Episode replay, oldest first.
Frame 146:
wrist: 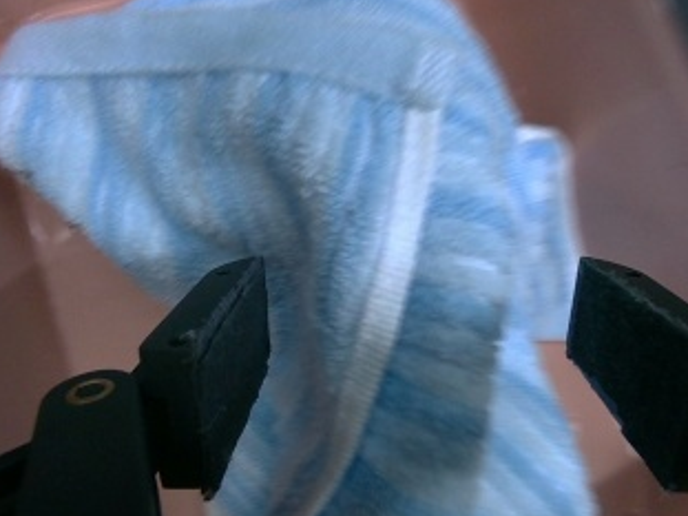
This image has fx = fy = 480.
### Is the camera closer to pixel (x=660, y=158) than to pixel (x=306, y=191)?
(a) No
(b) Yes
a

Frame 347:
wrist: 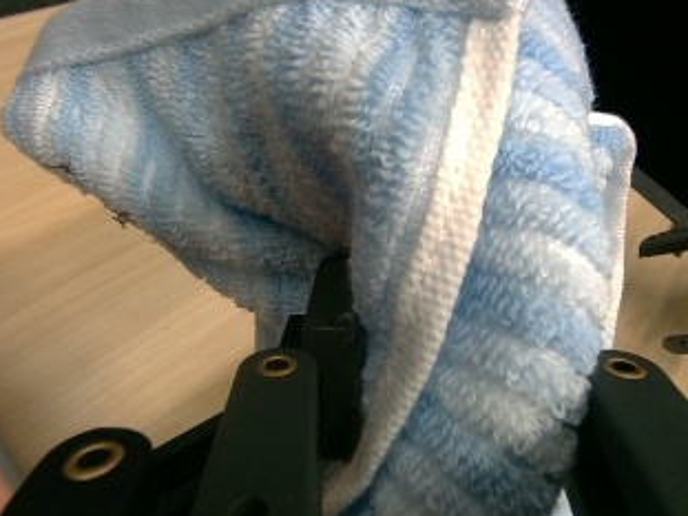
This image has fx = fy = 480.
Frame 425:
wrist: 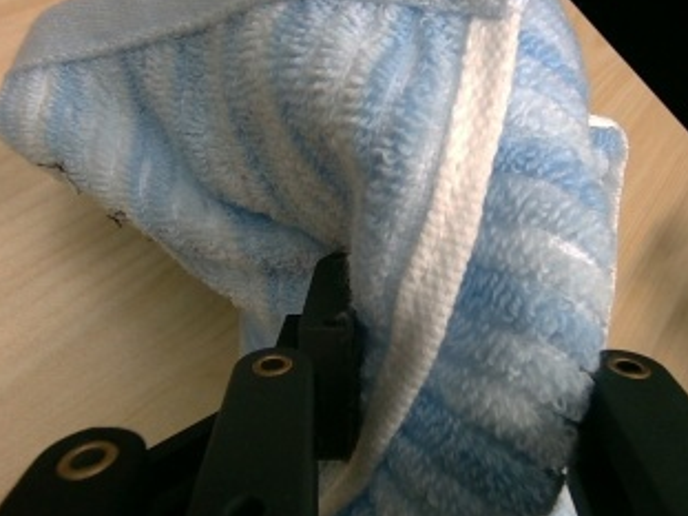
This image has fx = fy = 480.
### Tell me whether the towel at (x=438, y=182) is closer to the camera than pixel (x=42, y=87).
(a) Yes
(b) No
a

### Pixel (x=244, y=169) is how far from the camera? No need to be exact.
4 inches.

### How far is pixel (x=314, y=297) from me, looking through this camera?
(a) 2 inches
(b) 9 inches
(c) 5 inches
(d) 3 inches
d

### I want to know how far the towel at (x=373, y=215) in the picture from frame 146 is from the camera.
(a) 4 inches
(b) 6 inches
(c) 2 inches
a

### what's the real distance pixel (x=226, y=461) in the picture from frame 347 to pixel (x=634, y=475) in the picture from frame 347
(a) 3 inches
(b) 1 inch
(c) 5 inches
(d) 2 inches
d

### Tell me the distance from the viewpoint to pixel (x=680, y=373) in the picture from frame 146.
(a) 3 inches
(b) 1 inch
a

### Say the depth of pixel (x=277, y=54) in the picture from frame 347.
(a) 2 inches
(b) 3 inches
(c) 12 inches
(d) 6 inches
b

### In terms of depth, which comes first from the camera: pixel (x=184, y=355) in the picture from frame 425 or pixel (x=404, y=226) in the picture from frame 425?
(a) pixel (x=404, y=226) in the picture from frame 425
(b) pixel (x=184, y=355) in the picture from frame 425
a

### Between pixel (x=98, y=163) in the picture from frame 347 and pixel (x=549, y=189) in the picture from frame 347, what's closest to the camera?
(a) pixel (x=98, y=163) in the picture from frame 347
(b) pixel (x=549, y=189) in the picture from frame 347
b

